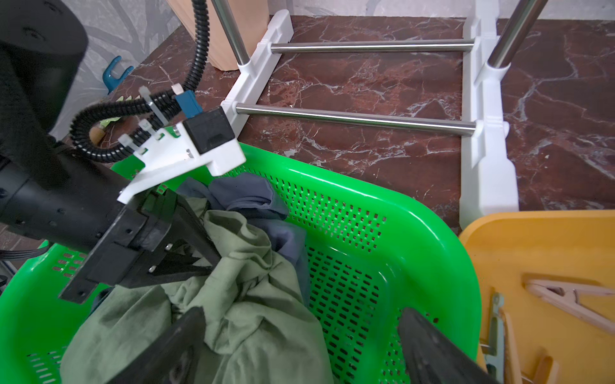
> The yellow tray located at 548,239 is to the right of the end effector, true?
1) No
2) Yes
2
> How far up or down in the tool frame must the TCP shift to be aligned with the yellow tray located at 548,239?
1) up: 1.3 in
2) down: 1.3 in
2
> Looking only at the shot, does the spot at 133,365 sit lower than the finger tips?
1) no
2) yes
2
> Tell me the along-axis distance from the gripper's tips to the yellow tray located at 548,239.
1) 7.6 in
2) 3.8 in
2
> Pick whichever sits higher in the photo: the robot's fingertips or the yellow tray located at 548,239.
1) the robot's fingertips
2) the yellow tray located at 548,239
2
